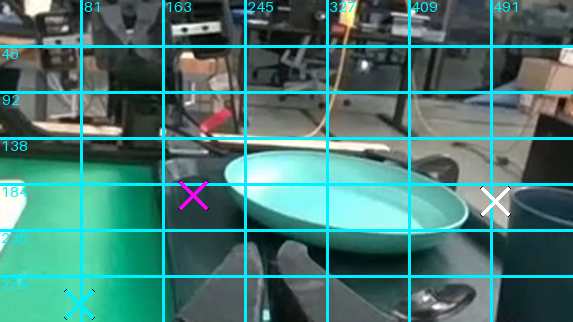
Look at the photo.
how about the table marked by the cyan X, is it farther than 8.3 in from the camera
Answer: Yes
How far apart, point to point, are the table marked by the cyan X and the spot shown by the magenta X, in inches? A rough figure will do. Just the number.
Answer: 9
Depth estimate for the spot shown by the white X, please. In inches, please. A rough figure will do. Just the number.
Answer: 132
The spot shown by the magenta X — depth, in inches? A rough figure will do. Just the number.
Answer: 25
